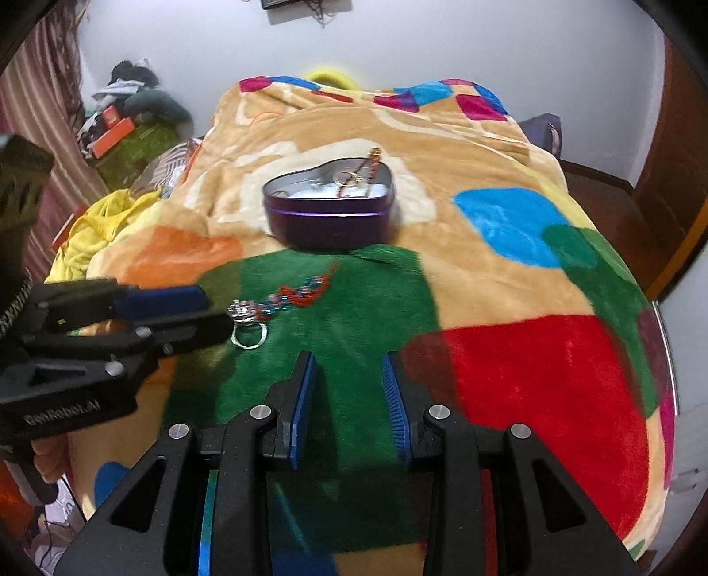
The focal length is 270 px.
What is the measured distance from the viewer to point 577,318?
4.35 inches

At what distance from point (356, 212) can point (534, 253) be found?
121mm

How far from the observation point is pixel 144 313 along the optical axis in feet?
0.403

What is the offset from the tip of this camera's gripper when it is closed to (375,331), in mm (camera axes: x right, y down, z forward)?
(14, -17, 6)

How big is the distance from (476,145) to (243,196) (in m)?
0.270

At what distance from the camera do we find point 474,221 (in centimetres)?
17.8

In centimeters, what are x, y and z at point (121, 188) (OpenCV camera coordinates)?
(-139.4, -65.6, 118.5)

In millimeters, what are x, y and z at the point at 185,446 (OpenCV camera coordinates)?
(-45, 43, 58)

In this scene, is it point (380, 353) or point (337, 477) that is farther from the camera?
point (380, 353)

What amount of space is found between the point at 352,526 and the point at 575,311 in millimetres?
155

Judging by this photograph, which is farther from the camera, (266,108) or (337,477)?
(266,108)

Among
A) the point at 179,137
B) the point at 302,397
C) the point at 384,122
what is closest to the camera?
the point at 302,397

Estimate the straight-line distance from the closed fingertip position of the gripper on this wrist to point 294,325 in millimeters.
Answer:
37

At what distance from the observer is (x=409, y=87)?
0.563 metres

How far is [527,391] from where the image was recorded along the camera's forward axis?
9.7cm

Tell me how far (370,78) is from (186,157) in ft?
3.041

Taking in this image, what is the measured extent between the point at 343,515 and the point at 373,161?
0.756ft

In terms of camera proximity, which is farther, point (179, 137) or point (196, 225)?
point (179, 137)

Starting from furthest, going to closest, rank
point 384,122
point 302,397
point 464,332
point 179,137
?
point 179,137
point 384,122
point 464,332
point 302,397

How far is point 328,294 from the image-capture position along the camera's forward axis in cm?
15.4

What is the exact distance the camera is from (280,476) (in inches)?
3.65

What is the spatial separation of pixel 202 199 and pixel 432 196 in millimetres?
229

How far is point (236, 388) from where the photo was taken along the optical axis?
12.3cm

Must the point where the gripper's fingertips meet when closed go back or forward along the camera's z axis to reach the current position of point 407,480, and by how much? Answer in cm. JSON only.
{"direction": "back", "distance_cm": 4.0}

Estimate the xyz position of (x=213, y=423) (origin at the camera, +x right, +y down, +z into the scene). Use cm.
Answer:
(-6.3, 6.3, 11.0)

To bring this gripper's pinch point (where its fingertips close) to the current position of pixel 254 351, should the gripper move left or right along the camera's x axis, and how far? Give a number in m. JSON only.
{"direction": "left", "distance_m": 0.049}

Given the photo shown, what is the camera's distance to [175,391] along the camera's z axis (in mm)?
119
